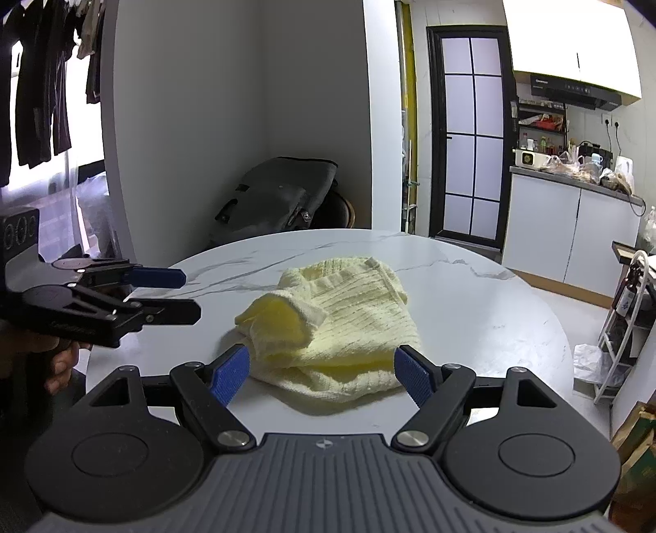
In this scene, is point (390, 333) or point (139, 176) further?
point (139, 176)

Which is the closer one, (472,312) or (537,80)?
(472,312)

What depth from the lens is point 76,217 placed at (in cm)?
155.7

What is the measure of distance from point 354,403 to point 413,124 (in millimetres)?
2605

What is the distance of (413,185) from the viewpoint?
97.23 inches

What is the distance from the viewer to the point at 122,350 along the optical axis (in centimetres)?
26.8

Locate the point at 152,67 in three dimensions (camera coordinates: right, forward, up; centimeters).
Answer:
(-55.1, 68.2, 67.0)

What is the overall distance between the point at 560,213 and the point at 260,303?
201.3cm

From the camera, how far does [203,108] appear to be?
88.5 centimetres

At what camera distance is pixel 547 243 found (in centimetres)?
160.0

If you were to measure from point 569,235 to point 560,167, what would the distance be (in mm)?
439

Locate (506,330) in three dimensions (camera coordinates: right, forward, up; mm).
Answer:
(192, 279, -56)

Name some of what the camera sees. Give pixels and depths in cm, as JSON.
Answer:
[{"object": "round table", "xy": [471, 295], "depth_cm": 35.1}, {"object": "grey ribbed plate", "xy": [324, 479], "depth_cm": 4.5}]

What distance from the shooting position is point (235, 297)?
36.9cm

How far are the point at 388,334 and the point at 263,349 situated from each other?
103mm

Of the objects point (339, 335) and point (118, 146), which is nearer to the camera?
point (339, 335)

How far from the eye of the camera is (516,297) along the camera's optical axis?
0.340 meters

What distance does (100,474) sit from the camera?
0.117ft
